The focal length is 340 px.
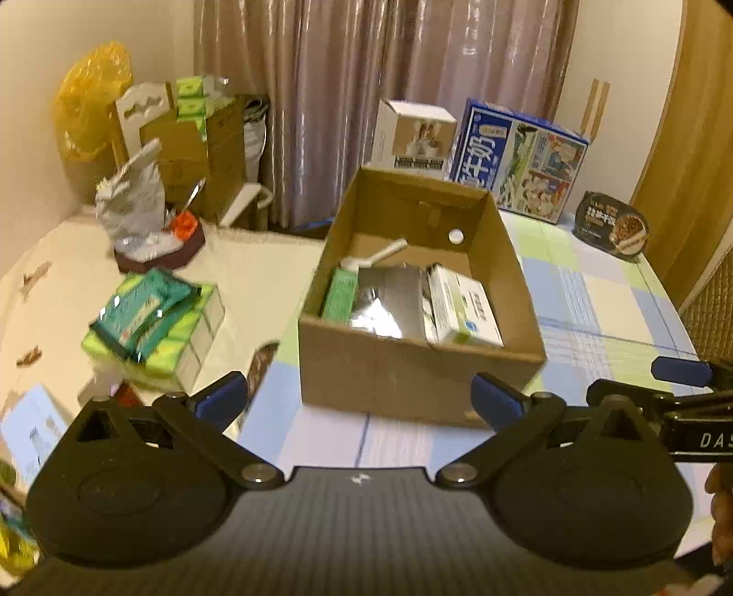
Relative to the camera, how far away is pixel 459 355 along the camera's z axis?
26.1 centimetres

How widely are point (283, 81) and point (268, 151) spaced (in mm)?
374

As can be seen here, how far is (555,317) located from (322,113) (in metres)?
1.47

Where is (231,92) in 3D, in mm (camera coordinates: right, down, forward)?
(-684, -1055, 1508)

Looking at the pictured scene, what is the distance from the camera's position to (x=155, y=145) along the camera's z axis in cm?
81.8

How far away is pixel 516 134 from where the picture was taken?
60.7 centimetres

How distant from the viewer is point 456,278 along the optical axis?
43.1cm

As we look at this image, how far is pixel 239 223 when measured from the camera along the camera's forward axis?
4.246ft

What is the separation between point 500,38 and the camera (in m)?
1.13

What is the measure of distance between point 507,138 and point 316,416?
635 millimetres

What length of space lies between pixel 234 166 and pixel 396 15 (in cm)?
95.6

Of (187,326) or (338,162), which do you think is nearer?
(187,326)

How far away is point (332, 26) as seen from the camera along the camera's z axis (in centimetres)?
122.7

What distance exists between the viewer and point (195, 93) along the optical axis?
3.510ft

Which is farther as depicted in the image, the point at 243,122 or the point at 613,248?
the point at 243,122

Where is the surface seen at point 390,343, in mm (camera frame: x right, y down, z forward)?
(24, 41, 263)

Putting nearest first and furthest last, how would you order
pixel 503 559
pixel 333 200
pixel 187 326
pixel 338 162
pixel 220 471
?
pixel 503 559 → pixel 220 471 → pixel 187 326 → pixel 338 162 → pixel 333 200

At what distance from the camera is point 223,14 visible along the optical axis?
1.22 meters

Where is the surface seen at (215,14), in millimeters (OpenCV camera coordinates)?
(-747, -1428, 1217)

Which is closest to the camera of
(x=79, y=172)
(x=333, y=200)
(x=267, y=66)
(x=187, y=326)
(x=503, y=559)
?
(x=503, y=559)

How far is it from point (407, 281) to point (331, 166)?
1481 mm

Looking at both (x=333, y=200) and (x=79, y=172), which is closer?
(x=79, y=172)

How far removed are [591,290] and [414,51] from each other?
1274 millimetres
